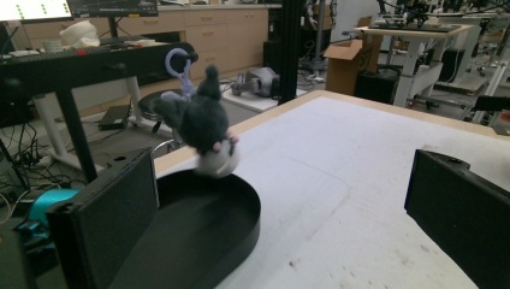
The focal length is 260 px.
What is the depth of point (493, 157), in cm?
44.1
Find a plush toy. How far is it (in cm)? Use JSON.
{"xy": [194, 116], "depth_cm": 28.5}
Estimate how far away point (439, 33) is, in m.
1.637
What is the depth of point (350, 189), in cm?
36.6
